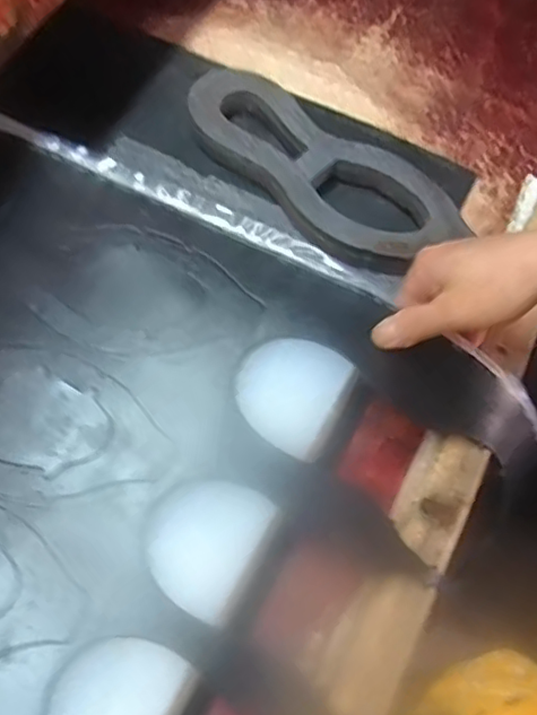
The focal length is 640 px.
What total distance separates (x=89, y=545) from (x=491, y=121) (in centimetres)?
48.3

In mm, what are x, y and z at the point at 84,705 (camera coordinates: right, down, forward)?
(-90, 170, 294)

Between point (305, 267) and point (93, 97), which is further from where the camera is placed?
point (93, 97)

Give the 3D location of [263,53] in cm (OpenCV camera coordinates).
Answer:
(-0.5, -26.5, 59.1)

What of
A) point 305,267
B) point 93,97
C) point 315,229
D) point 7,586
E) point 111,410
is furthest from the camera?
point 93,97

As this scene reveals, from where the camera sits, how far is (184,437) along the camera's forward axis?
358 millimetres

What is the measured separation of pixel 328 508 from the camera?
35.1 centimetres

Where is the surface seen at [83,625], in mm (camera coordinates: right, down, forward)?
(-94, 136, 308)

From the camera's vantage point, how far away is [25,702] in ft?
0.949

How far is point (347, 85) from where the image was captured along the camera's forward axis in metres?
0.581

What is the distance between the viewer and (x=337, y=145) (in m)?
0.500

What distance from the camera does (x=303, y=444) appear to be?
1.188 feet

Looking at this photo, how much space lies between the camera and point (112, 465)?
1.138 ft

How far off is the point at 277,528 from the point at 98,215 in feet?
0.775

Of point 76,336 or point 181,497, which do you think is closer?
point 181,497

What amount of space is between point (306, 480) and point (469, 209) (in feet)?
0.943

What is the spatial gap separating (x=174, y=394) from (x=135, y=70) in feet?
1.083

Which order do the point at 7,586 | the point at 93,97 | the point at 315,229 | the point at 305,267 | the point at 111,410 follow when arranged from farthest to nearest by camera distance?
the point at 93,97
the point at 315,229
the point at 305,267
the point at 111,410
the point at 7,586

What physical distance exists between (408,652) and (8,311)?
308 mm

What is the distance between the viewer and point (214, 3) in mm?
617

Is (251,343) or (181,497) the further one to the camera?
(251,343)

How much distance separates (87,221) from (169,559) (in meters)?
0.228

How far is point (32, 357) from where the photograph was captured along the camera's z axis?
376 mm
